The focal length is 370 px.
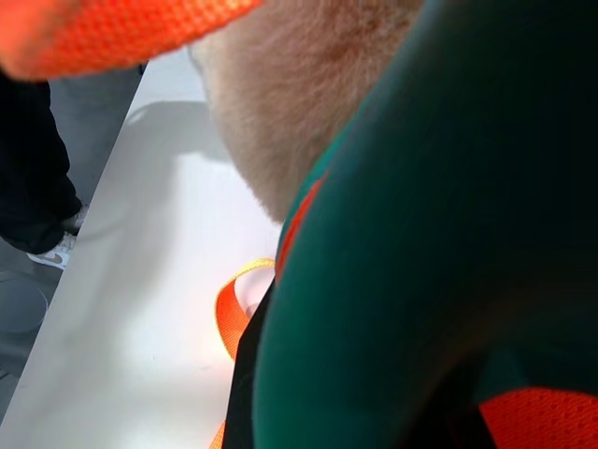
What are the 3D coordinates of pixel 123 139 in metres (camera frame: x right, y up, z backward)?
(-0.152, 0.076, -0.326)

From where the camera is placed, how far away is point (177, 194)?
0.29 m

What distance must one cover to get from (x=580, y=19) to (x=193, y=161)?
0.978 feet

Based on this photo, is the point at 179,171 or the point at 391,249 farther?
the point at 179,171

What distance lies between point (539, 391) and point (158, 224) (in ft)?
0.82

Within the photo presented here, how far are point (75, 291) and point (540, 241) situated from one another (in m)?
0.25

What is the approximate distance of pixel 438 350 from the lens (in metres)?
0.06

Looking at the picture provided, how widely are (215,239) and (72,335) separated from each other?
0.10 meters

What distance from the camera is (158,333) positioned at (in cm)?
21.9

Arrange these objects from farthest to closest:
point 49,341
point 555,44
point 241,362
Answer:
point 49,341 > point 241,362 > point 555,44

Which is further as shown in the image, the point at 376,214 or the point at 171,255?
the point at 171,255

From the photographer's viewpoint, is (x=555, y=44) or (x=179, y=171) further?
(x=179, y=171)

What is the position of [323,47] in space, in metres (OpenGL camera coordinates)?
(0.005, 0.033, -0.067)

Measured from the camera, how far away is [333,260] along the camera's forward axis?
5.4cm

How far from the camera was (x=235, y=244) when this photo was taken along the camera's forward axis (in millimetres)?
259

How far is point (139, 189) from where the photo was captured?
0.29 m

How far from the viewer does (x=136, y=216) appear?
27.4 centimetres

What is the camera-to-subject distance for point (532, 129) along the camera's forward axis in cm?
4.9

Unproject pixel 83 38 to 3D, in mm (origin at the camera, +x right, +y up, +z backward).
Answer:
(-33, 29, -57)

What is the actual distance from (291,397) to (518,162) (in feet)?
0.16

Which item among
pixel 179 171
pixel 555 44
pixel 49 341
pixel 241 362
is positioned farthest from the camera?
pixel 179 171

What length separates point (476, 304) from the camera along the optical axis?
6.1 centimetres

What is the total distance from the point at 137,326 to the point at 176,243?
0.206 feet
